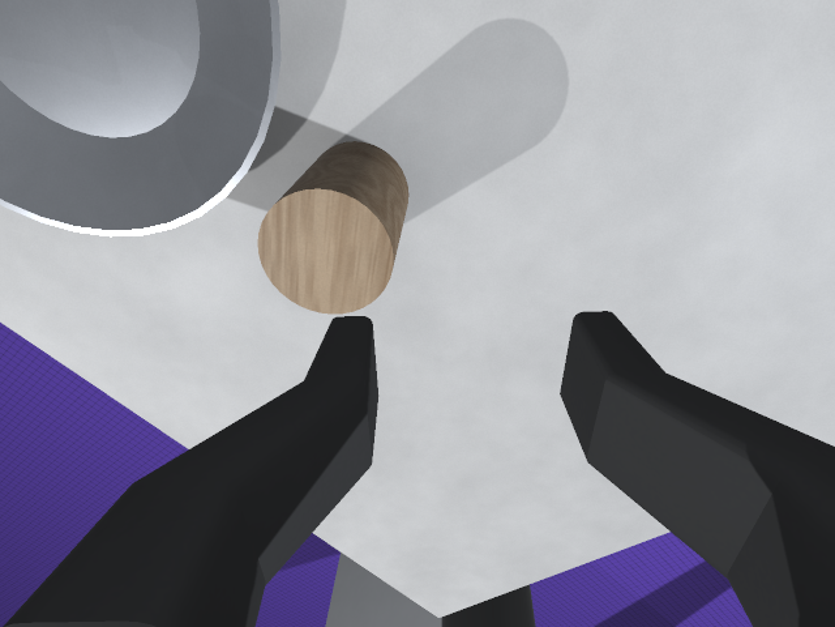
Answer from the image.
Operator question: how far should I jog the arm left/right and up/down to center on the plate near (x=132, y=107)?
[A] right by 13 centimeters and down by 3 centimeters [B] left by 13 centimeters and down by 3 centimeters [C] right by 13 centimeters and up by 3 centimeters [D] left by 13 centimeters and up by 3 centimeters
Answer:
D
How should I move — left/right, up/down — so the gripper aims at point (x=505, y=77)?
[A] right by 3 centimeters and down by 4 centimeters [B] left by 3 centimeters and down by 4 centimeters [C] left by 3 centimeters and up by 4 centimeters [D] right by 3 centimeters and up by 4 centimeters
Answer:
D
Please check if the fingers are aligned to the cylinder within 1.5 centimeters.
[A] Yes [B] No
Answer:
B
